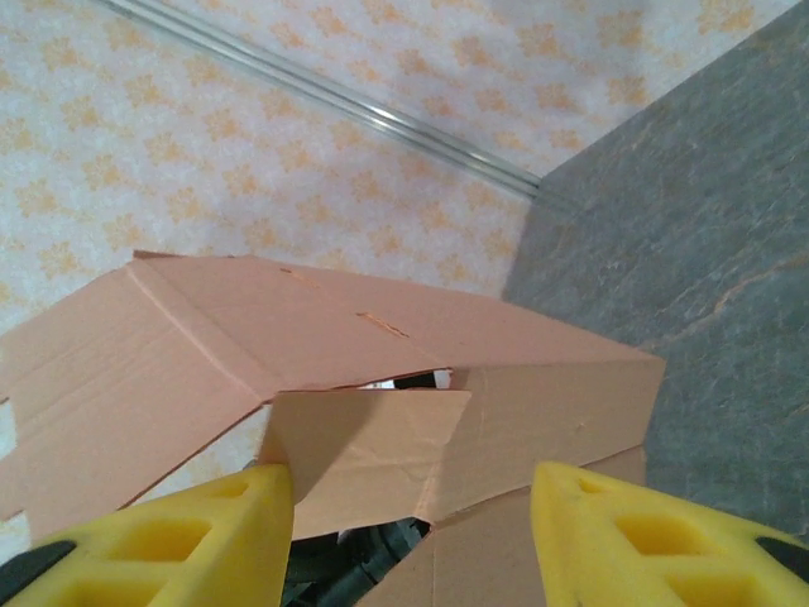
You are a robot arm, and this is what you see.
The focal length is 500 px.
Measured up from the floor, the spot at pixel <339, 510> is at 26.7 centimetres.
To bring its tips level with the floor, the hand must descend 25.9 centimetres.
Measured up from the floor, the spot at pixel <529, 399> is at 21.9 centimetres.
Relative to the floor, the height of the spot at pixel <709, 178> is 0.0 centimetres.
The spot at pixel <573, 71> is 10.0 centimetres above the floor.
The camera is 28.9 centimetres above the floor.
